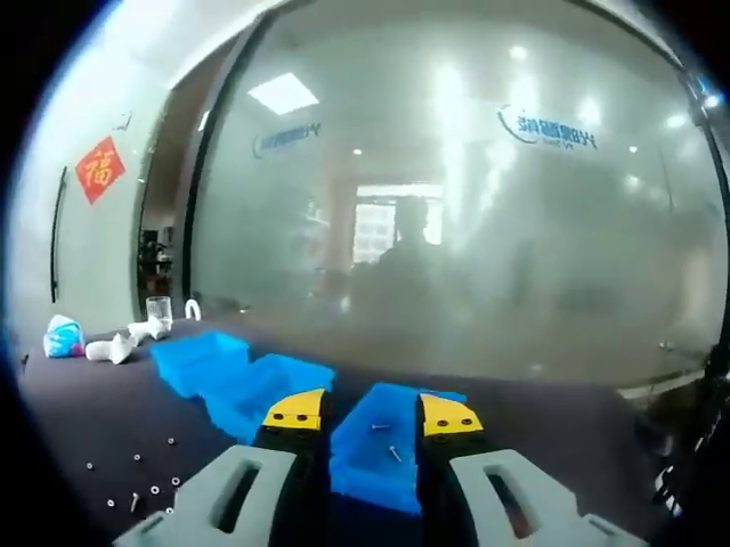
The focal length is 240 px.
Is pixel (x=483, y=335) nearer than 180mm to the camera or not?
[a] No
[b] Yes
[a]
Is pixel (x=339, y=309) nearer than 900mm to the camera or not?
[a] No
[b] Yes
[b]
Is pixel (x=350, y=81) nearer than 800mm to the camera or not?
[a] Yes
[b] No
[a]
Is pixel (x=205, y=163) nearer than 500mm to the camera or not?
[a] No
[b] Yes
[a]
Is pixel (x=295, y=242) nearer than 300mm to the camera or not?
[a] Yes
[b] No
[b]
